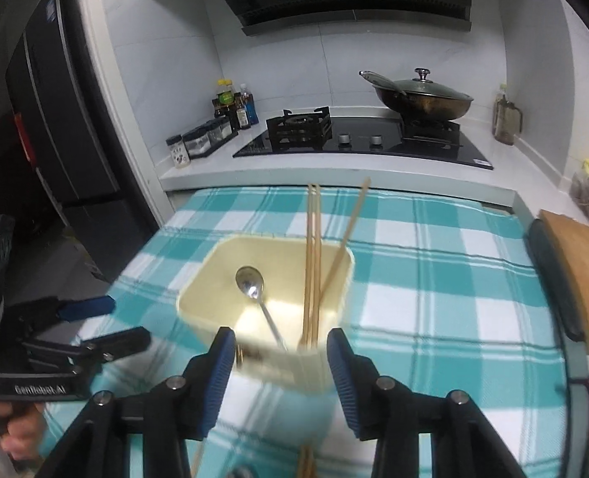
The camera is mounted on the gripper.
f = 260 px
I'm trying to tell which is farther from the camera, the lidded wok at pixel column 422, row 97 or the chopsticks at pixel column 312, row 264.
lidded wok
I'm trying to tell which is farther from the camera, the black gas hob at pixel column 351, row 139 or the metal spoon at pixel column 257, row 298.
black gas hob
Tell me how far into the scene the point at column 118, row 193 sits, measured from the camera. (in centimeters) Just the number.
79.2
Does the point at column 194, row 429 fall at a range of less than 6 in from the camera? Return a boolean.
true
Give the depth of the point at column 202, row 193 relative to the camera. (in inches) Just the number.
27.8
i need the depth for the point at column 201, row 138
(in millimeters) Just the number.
801
